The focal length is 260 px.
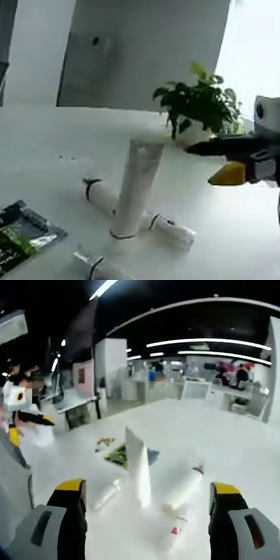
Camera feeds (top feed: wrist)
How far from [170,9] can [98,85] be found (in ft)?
4.71

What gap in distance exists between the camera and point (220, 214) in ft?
1.97

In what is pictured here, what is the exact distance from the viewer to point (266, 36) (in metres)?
2.24

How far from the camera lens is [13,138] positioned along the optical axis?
2.312 ft

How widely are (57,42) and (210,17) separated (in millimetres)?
1769

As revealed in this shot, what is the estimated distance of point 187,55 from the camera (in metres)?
2.75

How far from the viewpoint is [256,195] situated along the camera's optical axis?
2.644 ft

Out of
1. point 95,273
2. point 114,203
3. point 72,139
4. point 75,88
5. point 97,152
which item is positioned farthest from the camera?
point 75,88

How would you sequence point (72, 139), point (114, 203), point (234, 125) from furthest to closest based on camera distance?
point (234, 125)
point (72, 139)
point (114, 203)

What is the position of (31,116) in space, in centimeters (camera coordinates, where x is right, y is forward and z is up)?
(-42.8, 97.4, 10.6)

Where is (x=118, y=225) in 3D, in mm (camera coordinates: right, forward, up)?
(-30, 360, -123)

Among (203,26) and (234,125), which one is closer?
(234,125)

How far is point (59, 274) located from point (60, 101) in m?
3.92

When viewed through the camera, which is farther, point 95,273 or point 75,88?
point 75,88

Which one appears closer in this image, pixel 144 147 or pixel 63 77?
pixel 144 147

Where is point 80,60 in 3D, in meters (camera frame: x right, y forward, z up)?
(-0.836, 3.671, 1.199)

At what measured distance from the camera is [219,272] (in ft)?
1.28

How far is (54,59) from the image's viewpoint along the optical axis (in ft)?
9.58

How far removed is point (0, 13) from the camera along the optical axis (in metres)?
2.54

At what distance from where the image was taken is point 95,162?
686 mm

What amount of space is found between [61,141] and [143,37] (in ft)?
8.64

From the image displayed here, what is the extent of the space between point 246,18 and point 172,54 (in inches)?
37.57

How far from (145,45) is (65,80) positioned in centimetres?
149.1
